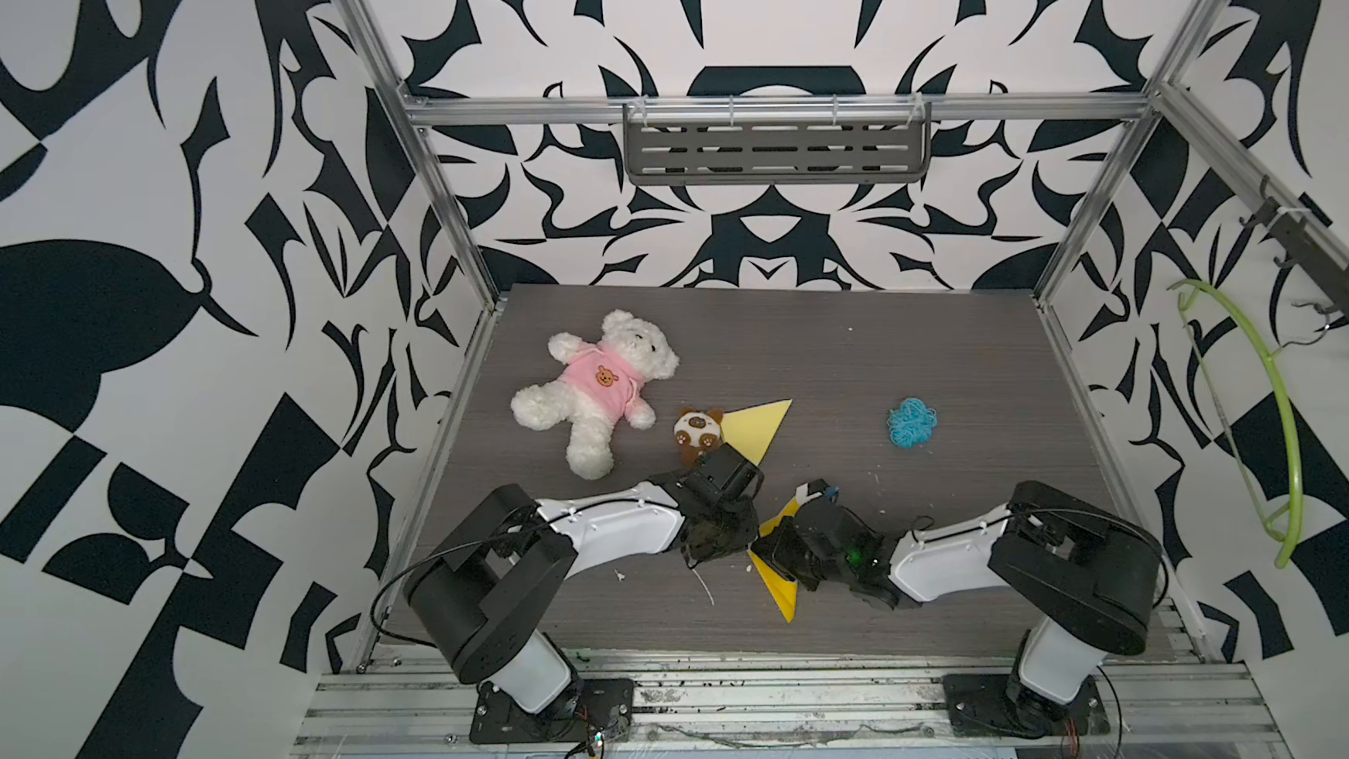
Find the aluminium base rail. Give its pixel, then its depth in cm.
(684, 705), 76.3 cm
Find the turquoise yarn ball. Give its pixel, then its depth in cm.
(911, 424), 99.9 cm
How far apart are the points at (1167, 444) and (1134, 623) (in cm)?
60.9
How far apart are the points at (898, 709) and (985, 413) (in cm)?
50.9
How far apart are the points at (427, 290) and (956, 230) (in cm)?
99.7
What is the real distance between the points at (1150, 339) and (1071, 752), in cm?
62.3
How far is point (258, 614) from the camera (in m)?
0.669
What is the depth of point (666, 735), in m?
0.737
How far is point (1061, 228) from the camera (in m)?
1.155
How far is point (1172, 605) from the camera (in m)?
0.866
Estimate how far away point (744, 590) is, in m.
0.856
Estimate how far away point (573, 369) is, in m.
0.986
